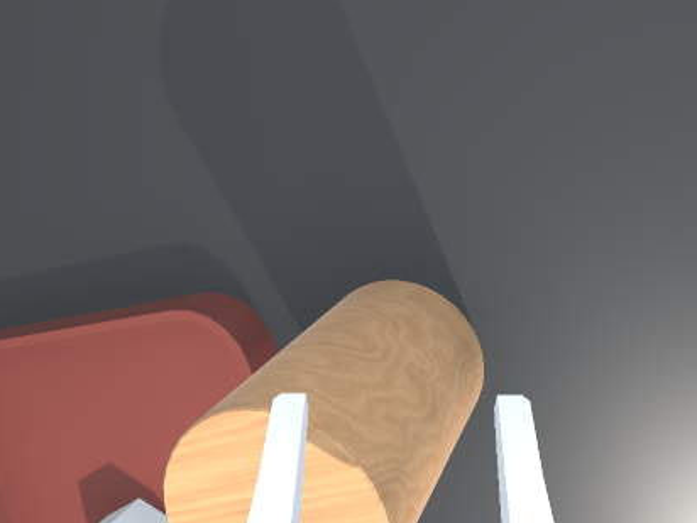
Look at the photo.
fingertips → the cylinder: 0.025 meters
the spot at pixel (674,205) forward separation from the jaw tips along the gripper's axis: 0.070 meters
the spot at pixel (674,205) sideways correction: Right by 0.070 meters
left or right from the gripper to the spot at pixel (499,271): Right
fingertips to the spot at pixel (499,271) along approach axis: 0.069 meters
